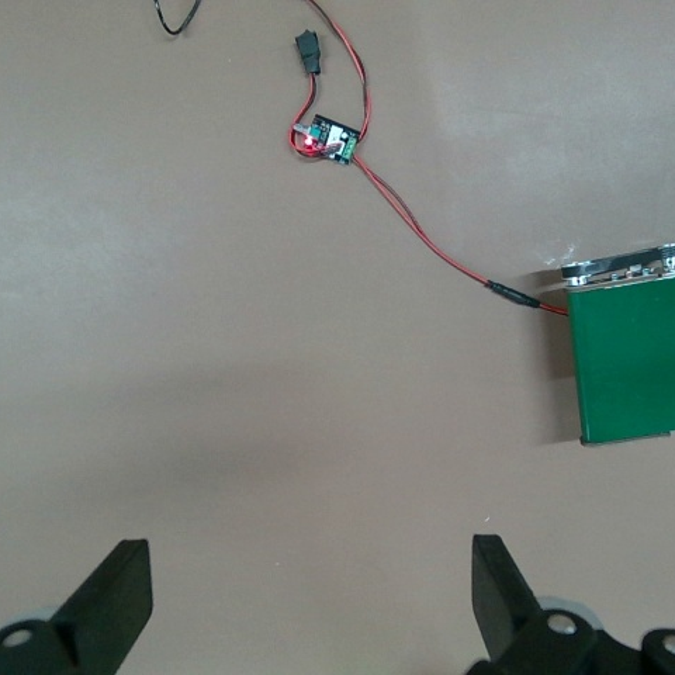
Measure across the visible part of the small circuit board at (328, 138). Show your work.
Physical size: about 4.6 cm
Edges: (310, 130), (353, 149)
Size in the image = sqrt((353 - 310)^2 + (149 - 130)^2) = 47 px
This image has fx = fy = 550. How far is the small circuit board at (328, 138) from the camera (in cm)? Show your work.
Depth = focal length * physical size / size in the image = 550 * 4.6 / 47 = 53.8 cm
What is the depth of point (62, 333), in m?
0.602
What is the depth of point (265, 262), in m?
0.578
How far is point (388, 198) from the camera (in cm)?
56.2
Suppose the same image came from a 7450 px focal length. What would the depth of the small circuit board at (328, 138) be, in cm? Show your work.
Depth = focal length * physical size / size in the image = 7450 * 4.6 / 47 = 729.1 cm
